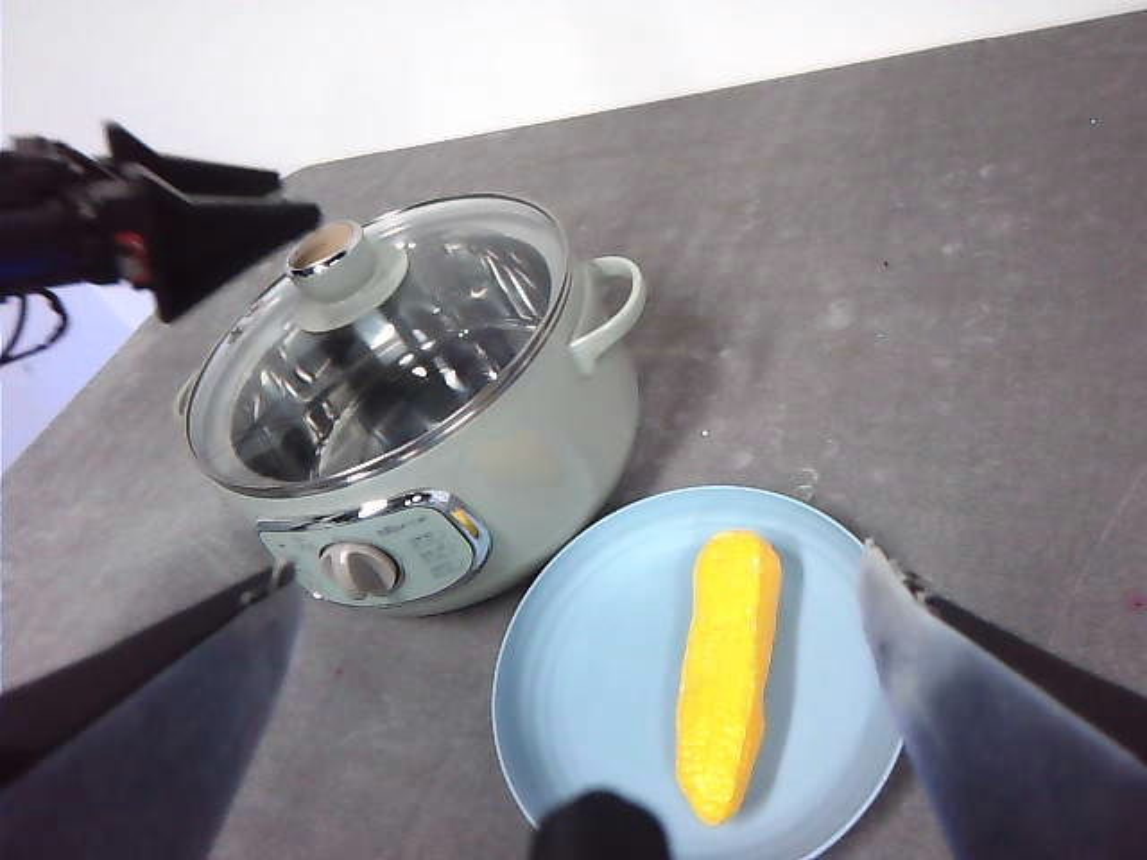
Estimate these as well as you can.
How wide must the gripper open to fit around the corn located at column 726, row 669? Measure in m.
0.037m
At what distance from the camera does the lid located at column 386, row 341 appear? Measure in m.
0.527m
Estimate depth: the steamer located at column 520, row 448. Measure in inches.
15.8in
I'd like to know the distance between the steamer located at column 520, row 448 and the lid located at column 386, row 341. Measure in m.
0.174m
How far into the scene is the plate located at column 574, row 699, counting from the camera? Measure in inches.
15.9in
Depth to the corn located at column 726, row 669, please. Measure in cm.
35.2cm
